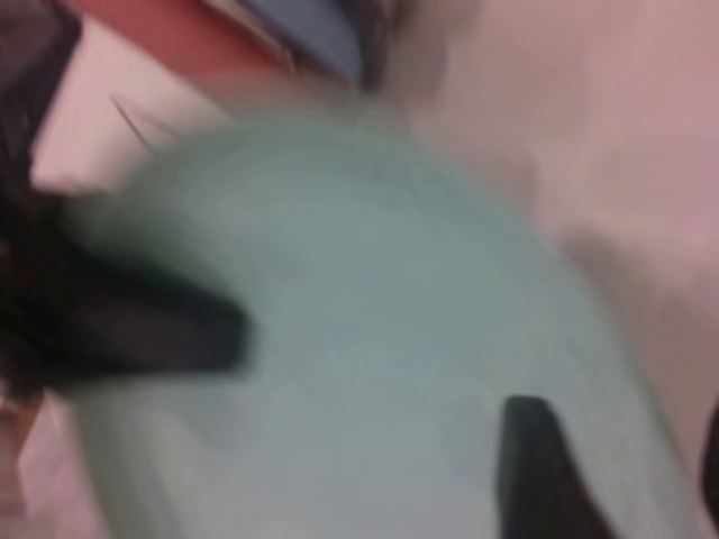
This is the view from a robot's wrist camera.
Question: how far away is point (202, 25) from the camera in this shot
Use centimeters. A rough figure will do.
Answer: It's about 39 centimeters away.

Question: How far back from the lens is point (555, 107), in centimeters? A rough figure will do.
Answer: It's roughly 35 centimeters from the lens.

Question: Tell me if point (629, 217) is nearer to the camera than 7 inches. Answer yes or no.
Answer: No

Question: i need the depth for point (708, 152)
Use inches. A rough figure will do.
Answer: 11 inches, roughly.

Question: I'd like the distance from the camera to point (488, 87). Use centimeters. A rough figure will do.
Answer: Point (488, 87) sits about 38 centimeters away.

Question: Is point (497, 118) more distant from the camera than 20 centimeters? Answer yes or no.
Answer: Yes

